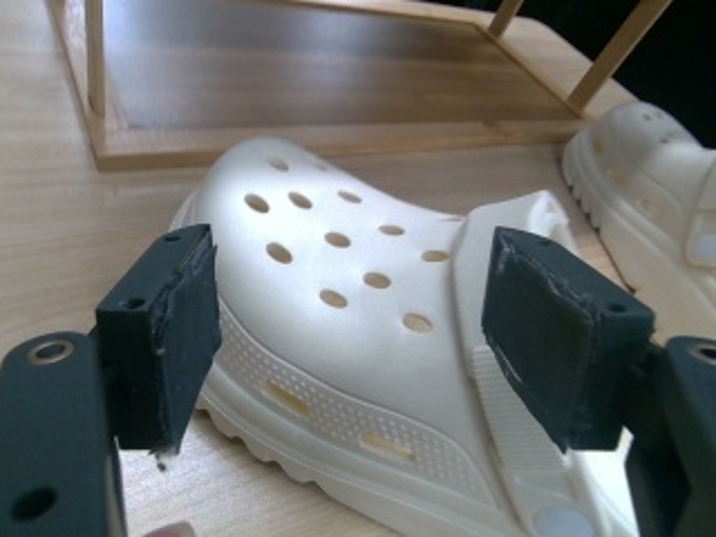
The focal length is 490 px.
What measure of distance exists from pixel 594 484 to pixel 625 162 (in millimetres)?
302

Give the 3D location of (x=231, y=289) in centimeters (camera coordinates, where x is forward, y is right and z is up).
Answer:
(15.6, -4.1, -0.7)

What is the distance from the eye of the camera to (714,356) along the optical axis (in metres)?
0.07

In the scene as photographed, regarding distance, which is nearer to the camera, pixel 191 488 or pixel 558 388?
pixel 558 388

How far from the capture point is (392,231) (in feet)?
0.60

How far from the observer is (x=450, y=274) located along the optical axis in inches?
6.33

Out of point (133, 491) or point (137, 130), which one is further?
point (137, 130)

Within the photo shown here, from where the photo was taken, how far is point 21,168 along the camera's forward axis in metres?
0.22

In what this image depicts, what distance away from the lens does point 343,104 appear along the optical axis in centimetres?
35.9

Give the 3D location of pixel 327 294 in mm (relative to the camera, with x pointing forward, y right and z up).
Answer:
(159, -10, -8)

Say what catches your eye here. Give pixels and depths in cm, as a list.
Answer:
- three-tier bamboo shoe rack (296,101): 33.8 cm

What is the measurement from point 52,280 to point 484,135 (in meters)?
0.32

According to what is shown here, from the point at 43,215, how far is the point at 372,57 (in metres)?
0.31

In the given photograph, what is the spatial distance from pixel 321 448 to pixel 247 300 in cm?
5.5

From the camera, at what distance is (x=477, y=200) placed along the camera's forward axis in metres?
0.34

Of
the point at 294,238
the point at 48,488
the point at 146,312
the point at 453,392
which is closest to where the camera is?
the point at 48,488

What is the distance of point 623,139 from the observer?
1.212 feet

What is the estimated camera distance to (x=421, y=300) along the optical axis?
6.22 inches
